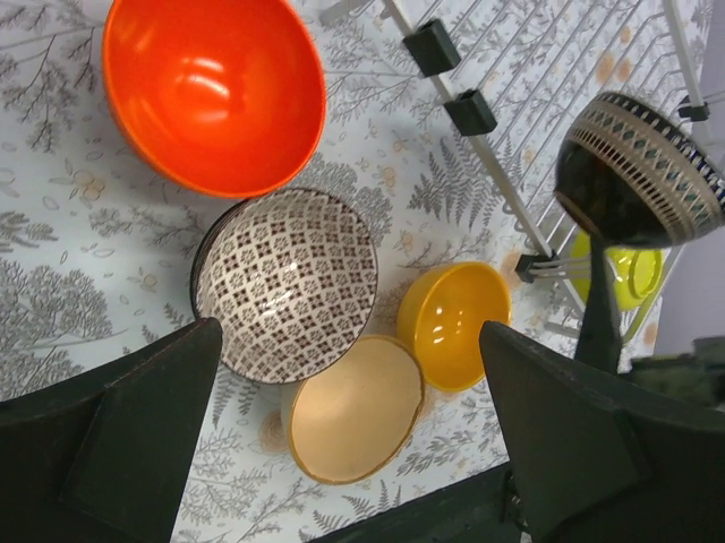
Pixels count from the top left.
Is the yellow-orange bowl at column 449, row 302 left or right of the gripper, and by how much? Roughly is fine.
Should be 86 millimeters to the right.
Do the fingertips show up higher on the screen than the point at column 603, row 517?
Yep.
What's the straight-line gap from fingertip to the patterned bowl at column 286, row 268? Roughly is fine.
Distance is 164 millimeters.
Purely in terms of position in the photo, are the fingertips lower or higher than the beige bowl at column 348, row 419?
The fingertips are higher in the photo.
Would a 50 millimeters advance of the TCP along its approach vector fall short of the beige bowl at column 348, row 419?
Yep.
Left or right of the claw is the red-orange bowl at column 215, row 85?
I'd say left.
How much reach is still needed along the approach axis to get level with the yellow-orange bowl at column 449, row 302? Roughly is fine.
It's 155 millimeters.
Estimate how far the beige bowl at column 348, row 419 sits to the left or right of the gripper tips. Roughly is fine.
Probably 3 millimeters to the left.
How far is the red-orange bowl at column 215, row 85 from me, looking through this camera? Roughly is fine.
The camera is 257 millimeters from the red-orange bowl at column 215, row 85.
